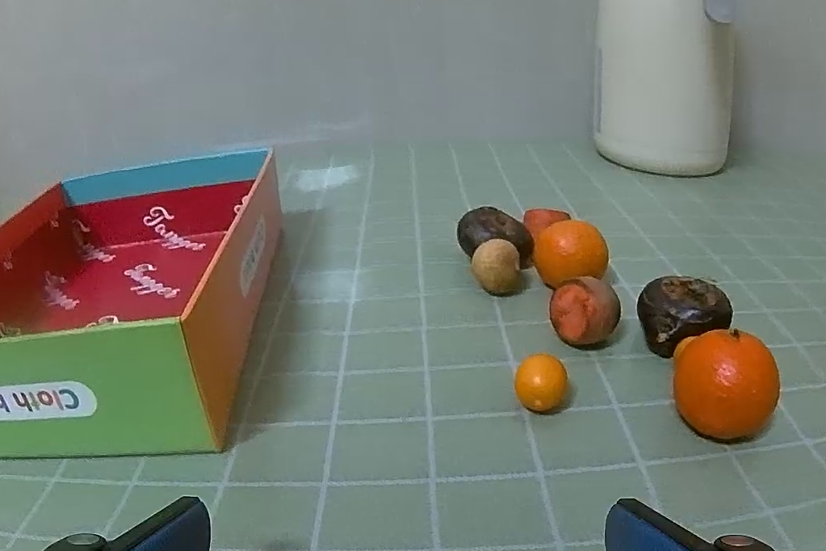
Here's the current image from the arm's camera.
### Which of the two, the reddish cut fruit at (x=584, y=311) or the small kumquat, is physically smaller?
a. the small kumquat b. the reddish cut fruit
a

### To move the reddish cut fruit at (x=584, y=311) onto the spot where the small kumquat at (x=540, y=382) is, which way and how far in camera left/right, up/down and forward/back?
a. left 2.7 centimetres; down 2.9 centimetres; back 3.0 centimetres b. left 2.7 centimetres; up 2.9 centimetres; back 3.0 centimetres c. right 2.7 centimetres; down 2.9 centimetres; back 3.0 centimetres d. right 2.7 centimetres; up 2.9 centimetres; back 3.0 centimetres
a

